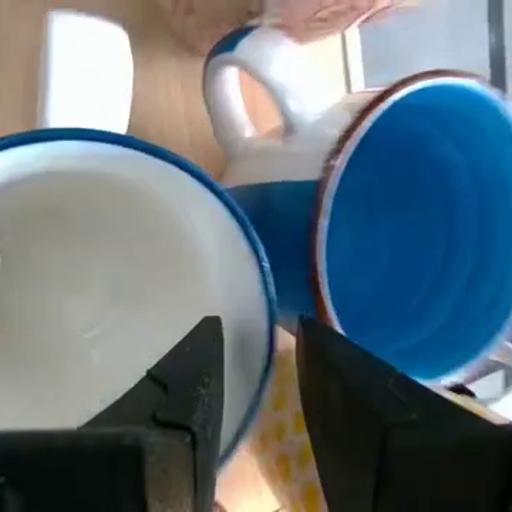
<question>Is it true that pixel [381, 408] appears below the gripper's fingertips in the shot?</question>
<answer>Yes.</answer>
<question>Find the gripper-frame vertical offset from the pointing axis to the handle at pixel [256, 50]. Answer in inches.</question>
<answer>The gripper should go 2.6in up.</answer>
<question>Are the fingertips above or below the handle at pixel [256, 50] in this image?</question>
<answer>In the image, the fingertips are below the handle at pixel [256, 50].</answer>
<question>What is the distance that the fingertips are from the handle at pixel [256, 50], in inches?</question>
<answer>It's 3.0in.</answer>
